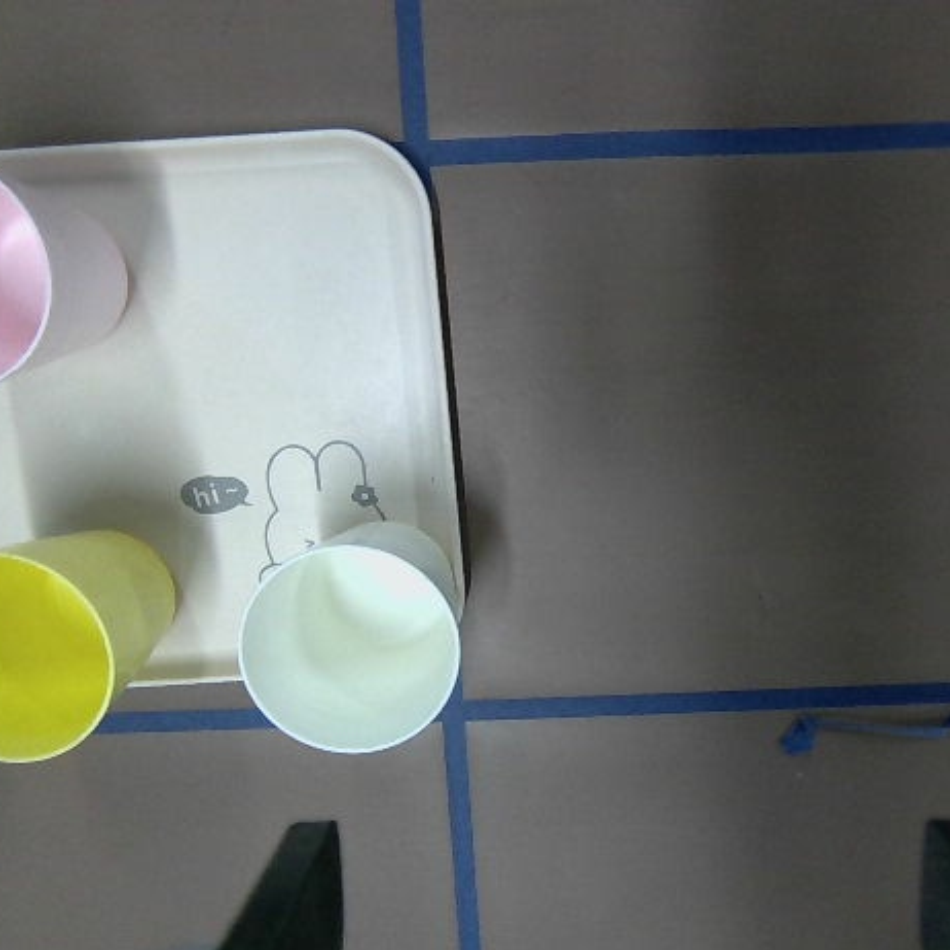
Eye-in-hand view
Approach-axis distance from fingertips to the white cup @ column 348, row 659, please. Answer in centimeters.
approx. 23 centimeters
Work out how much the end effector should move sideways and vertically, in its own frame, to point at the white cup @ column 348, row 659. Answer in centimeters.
left by 11 centimeters; down by 4 centimeters
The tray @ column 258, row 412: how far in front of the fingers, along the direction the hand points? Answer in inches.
approx. 10 inches
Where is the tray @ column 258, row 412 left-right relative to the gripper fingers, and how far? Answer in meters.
left by 0.14 meters
